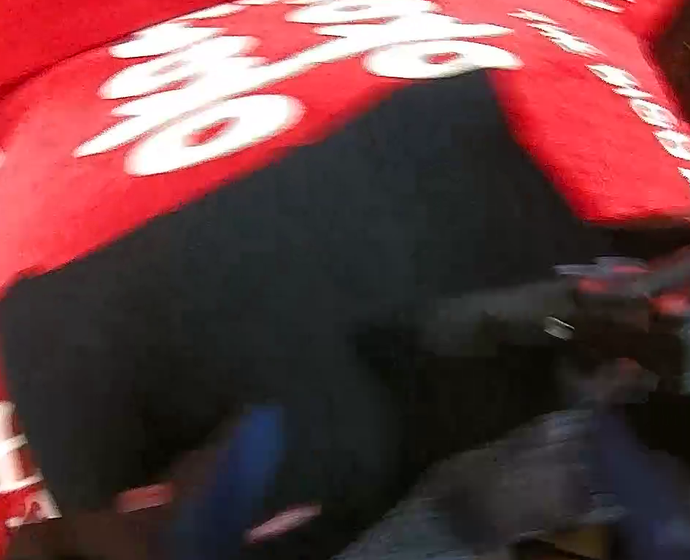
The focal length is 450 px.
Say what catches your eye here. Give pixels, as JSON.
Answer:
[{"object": "black pants", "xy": [281, 259]}]

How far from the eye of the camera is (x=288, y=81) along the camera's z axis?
1.123 feet

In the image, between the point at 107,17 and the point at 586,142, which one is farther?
the point at 107,17

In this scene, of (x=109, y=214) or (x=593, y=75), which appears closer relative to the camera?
(x=109, y=214)

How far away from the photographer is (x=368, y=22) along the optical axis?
15.66 inches

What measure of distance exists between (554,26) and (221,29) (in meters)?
0.365

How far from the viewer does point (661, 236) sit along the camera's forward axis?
14.9 centimetres

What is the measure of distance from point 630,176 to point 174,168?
0.342m

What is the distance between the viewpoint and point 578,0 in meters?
0.518

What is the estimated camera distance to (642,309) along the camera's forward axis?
0.083 meters

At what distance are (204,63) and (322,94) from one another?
13.6 centimetres

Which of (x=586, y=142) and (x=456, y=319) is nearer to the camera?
(x=456, y=319)

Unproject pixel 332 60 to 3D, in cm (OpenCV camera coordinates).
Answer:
(-1.7, -18.8, 35.8)

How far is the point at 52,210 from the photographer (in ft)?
0.955

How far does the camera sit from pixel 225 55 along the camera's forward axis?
379 mm

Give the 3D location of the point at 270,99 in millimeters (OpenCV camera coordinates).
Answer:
(-62, -139, 329)

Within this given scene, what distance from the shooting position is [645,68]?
38.6 cm

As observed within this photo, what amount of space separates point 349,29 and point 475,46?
0.123 meters
